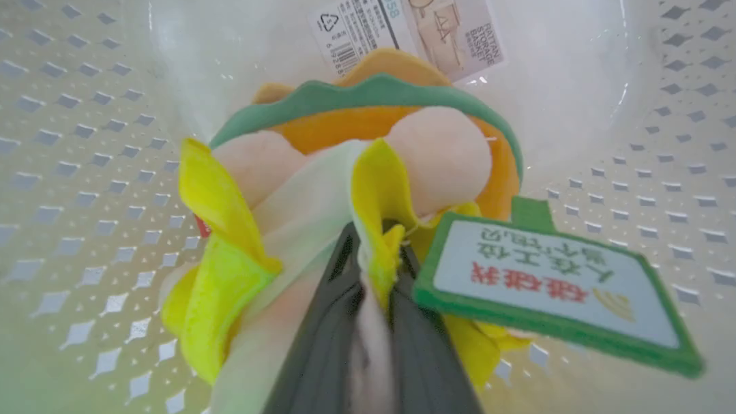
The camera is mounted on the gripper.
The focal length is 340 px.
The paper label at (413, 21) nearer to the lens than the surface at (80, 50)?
No
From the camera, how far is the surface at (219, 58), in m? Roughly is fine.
Maybe 0.18 meters.
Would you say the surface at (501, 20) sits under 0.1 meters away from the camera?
No
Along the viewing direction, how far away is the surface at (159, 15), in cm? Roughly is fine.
17 centimeters or so.
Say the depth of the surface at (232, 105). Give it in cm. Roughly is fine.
19 centimeters or so.
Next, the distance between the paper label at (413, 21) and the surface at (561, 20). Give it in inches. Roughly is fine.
Approximately 3 inches.
